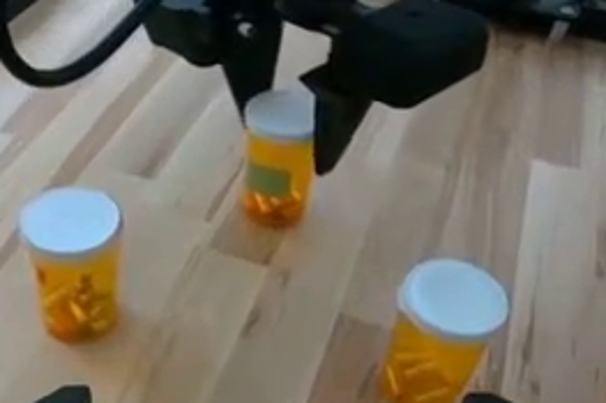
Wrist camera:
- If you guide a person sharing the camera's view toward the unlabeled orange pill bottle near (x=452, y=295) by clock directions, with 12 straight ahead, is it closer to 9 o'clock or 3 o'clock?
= 3 o'clock
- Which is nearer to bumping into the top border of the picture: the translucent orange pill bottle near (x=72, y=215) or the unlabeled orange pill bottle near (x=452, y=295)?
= the translucent orange pill bottle
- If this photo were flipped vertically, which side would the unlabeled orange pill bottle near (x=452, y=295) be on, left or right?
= right
